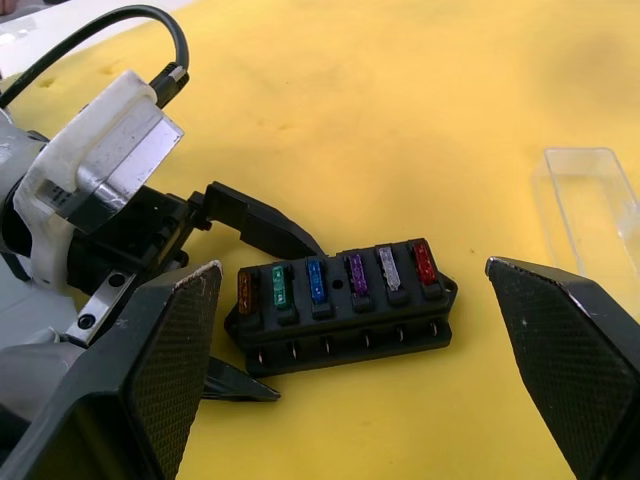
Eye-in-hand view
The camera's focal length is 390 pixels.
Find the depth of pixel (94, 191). 12.3 cm.
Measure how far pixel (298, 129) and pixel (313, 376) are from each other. 17.7 cm.
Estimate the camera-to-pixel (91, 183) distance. 12.2 cm.
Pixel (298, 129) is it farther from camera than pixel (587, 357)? Yes.
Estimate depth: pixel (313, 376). 17.9 cm.
